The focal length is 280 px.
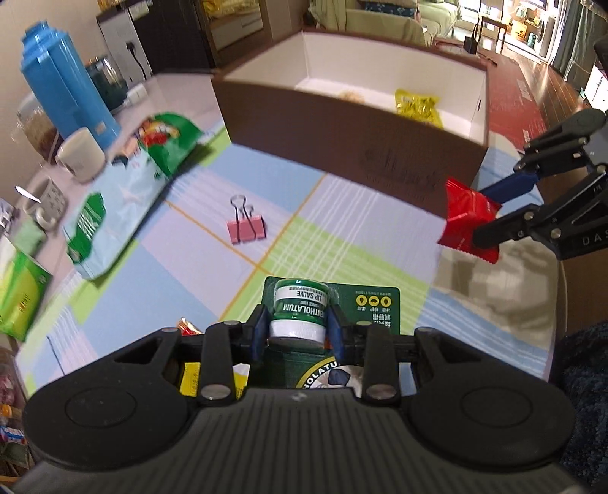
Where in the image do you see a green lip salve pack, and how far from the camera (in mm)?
(300,310), 142 mm

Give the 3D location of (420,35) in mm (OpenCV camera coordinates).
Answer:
(763, -1297, 1306)

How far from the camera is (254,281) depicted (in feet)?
0.962

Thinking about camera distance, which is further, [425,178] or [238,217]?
[238,217]

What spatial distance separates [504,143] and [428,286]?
326mm

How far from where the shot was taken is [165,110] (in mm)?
533

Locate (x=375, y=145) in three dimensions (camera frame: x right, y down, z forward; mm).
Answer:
(81, -102, 280)

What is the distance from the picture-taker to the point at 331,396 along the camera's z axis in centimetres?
5.9

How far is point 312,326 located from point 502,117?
2.460 ft

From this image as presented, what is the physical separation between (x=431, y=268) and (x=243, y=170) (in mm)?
273

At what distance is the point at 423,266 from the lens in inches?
11.01

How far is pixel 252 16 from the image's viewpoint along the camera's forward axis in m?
2.585

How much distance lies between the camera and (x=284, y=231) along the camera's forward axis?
0.321 m

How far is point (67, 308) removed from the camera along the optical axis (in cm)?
29.7

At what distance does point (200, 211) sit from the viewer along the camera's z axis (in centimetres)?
35.2

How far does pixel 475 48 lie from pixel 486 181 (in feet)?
2.567

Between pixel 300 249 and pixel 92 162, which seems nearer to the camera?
pixel 300 249
